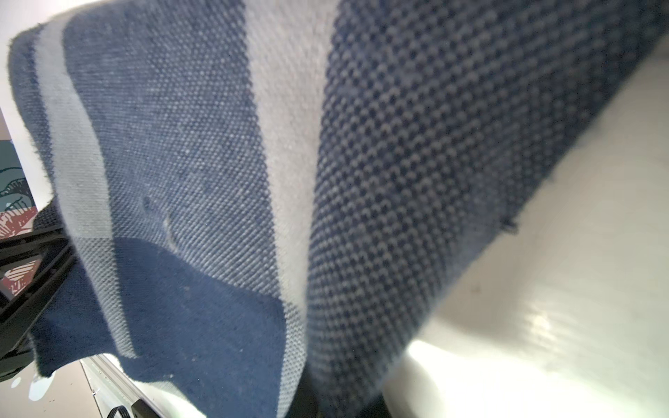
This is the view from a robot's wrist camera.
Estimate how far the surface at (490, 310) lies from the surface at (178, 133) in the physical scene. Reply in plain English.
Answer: Around 114 millimetres, point to point.
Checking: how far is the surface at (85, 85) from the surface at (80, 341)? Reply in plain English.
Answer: Around 137 millimetres.
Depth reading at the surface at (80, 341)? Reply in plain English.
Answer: Roughly 135 millimetres.
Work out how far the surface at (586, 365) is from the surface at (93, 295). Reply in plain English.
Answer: Around 221 millimetres, point to point.
